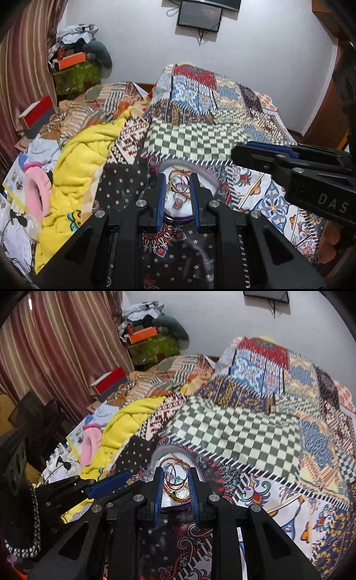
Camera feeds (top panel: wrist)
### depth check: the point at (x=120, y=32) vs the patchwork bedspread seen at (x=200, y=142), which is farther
The point at (x=120, y=32).

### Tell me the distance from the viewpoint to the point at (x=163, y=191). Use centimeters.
9.5 centimeters.

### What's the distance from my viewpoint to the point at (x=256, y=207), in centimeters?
20.3 centimeters.

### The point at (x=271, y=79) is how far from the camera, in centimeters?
122.6 centimeters.

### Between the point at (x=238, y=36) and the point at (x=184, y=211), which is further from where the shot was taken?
The point at (x=238, y=36).

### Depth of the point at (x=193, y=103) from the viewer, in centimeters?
54.1 centimeters.

